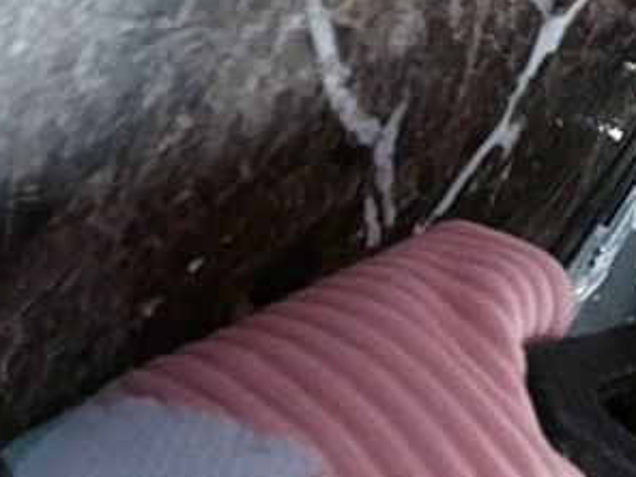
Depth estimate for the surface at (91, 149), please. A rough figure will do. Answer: 8 cm
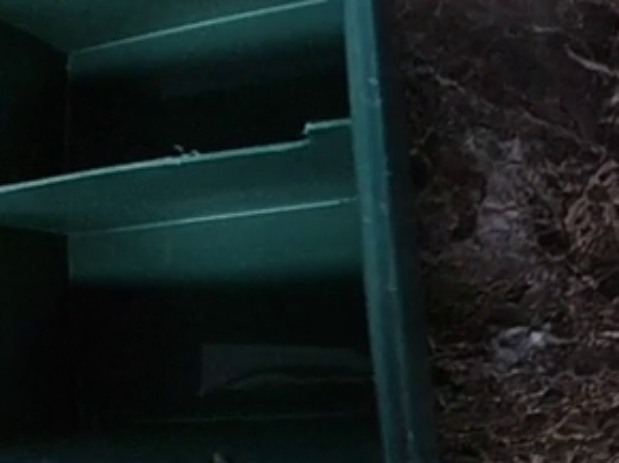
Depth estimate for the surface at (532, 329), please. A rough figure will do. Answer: 19 cm
